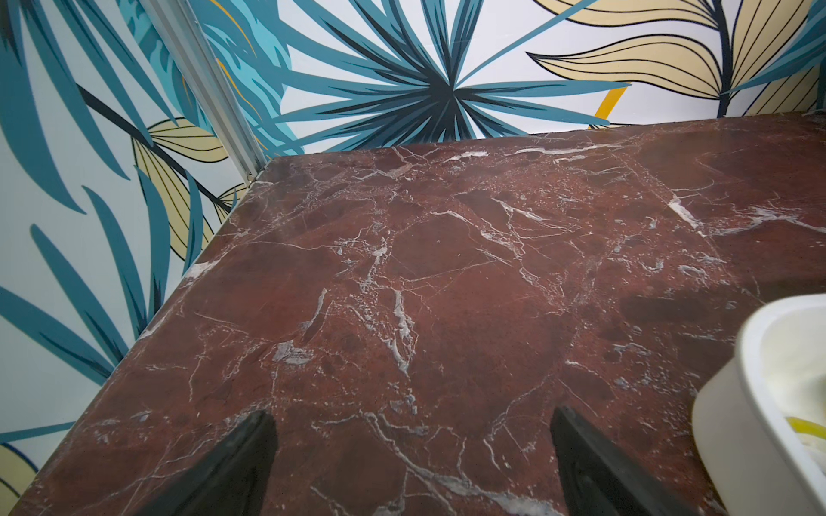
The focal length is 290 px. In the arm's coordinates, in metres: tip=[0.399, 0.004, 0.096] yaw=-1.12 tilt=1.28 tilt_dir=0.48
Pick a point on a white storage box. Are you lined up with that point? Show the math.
White storage box: at (747, 454)
Going straight down, the gripper lands at: (426, 480)
Error right in the image ≈ 0.128 m
Error up in the image ≈ -0.003 m
Image right, in the arm's axes = (cos(yaw), sin(yaw)) = (cos(-1.12), sin(-1.12)) = (0.436, -0.900)
Image up, in the arm's axes = (-sin(yaw), cos(yaw)) = (0.900, 0.436)
Move = error right × image right + error up × image up = 0.128 × (0.436, -0.900) + (-0.003) × (0.900, 0.436) = (0.053, -0.117) m
Goal = tip + move = (0.399, 0.004) + (0.053, -0.117) = (0.452, -0.113) m
Length of the move = √(0.053² + (-0.117)²) = 0.128 m
Lined up (within 0.02 m)? 0.128 ≥ 0.02, so no
